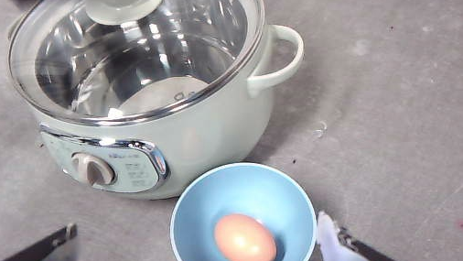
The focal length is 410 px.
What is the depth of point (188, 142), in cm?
34.7
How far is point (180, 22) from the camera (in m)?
0.469
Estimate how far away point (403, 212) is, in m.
0.384
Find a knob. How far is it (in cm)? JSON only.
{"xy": [92, 169], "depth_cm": 35.1}
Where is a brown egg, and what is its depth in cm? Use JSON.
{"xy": [245, 243], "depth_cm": 34.8}
